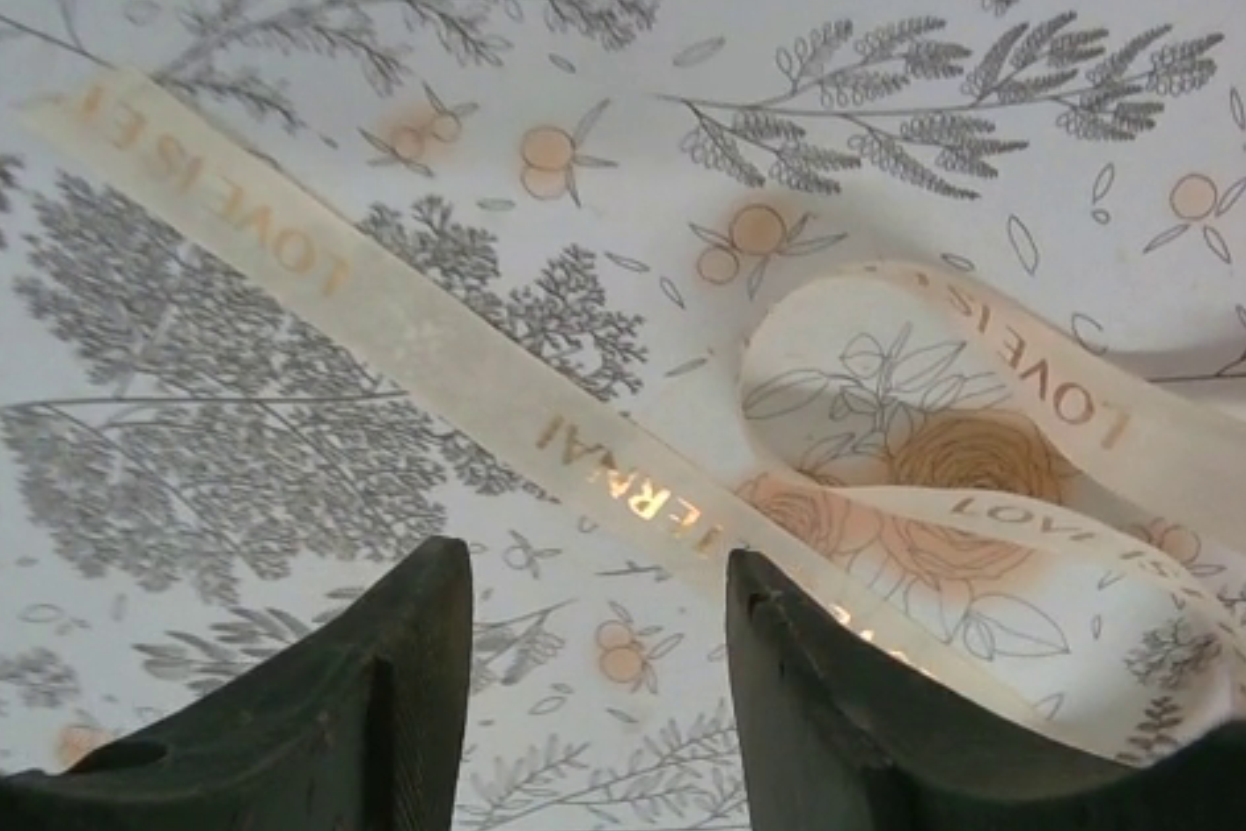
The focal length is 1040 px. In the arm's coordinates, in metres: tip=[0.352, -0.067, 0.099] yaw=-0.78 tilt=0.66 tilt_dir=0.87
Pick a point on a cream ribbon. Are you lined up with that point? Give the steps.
Cream ribbon: pixel (452, 352)
Spot straight below the gripper: (624, 434)
Offset right in the image ≈ -0.039 m
Offset up in the image ≈ 0.019 m
Image right, in the arm's axes = (cos(yaw), sin(yaw)) = (cos(-0.78), sin(-0.78)) = (0.711, -0.703)
Image up, in the arm's axes = (-sin(yaw), cos(yaw)) = (0.703, 0.711)
Move = offset right × image right + offset up × image up = -0.039 × (0.711, -0.703) + 0.019 × (0.703, 0.711) = (-0.014, 0.041) m
Goal = tip + move = (0.352, -0.067) + (-0.014, 0.041) = (0.338, -0.026) m
Distance to move = √((-0.014)² + 0.041²) = 0.043 m
Lined up (within 0.02 m)? 0.043 ≥ 0.02, so no
